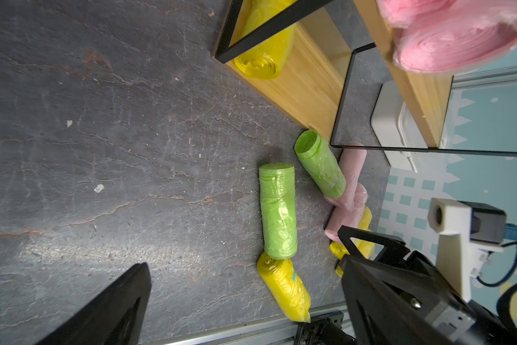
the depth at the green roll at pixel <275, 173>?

28.1 centimeters

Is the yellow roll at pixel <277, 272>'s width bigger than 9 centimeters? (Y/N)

N

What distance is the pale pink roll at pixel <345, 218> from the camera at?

42.5 centimeters

